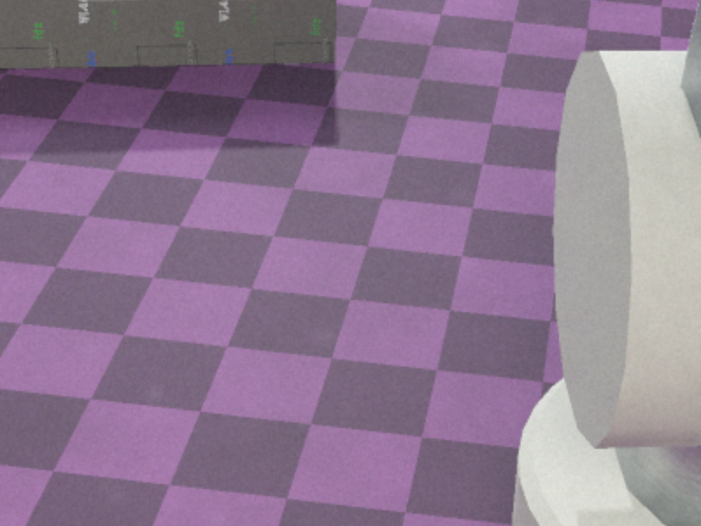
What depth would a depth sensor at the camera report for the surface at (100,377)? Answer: 54.9 cm.
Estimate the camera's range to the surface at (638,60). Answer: 39.0 cm.
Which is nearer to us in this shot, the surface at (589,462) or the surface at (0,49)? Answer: The surface at (589,462).
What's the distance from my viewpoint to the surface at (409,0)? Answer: 82.4 cm.
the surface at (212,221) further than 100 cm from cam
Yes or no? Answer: No.
